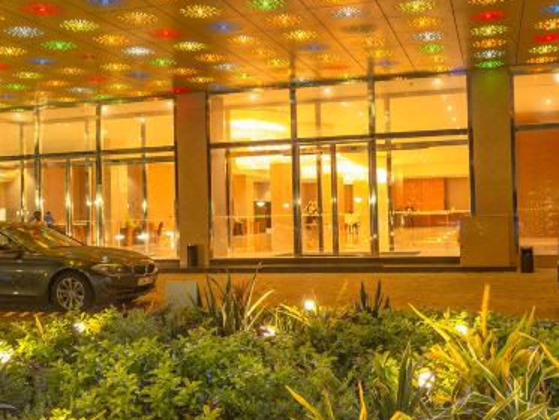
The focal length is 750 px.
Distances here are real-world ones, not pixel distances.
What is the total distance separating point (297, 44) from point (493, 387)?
10.8m

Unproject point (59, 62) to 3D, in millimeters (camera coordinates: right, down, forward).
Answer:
(-4515, -3036, 15200)

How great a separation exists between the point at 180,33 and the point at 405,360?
1004cm

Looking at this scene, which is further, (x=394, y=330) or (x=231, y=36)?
(x=231, y=36)

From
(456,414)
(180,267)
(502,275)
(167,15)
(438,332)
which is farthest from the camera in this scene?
(180,267)

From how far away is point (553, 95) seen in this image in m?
18.2

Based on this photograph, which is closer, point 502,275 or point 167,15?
point 167,15

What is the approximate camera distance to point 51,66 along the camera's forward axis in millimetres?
15660

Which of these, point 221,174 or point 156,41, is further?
point 221,174

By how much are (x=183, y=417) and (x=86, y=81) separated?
14.2 meters

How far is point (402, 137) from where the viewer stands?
17769 mm

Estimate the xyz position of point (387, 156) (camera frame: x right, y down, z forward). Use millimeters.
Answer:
(2612, -1306, 18093)

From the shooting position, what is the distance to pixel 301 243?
62.3 ft

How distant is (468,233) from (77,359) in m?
11.8

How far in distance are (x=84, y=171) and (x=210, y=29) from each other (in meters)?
9.66

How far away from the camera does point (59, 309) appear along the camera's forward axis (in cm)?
1201

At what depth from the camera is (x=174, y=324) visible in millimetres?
6633

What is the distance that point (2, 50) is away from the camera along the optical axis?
46.1 ft

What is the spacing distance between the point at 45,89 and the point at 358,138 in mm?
7821

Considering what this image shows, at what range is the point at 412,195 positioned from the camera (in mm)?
19562

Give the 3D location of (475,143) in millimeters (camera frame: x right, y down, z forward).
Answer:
(4444, -1526, 16908)

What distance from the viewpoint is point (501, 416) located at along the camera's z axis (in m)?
3.95

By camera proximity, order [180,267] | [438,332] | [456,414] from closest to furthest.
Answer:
[456,414] → [438,332] → [180,267]
